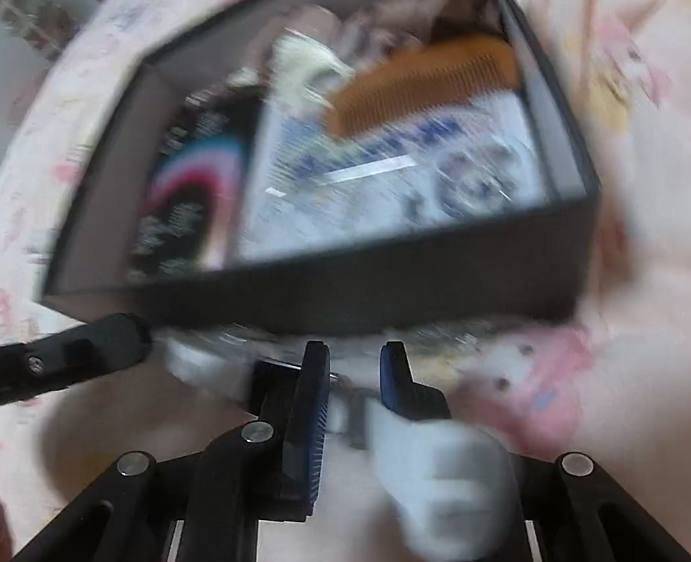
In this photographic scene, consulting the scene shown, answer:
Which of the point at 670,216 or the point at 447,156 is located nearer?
the point at 670,216

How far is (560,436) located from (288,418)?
104mm

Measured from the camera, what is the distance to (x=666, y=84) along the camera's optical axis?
0.144 metres

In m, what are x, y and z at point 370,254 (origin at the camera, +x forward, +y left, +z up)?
(0.110, -0.007, 0.007)

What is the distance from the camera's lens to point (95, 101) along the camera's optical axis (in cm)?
57.4

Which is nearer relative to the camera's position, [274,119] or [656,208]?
[656,208]

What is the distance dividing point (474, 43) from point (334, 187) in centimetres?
11.3

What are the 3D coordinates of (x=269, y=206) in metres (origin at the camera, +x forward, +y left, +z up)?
(0.222, 0.043, 0.041)

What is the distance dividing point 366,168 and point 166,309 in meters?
0.119

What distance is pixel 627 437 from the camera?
0.379 feet

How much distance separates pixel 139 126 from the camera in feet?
0.953

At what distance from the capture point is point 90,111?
56.4cm

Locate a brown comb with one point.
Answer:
[425, 78]

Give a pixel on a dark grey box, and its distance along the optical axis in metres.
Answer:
(359,284), 0.127 metres

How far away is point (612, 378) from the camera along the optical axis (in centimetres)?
12.6

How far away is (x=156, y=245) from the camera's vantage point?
25.6cm

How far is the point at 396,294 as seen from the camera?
0.133 meters

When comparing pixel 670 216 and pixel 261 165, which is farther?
pixel 261 165

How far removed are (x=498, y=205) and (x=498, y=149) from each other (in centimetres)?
3.0
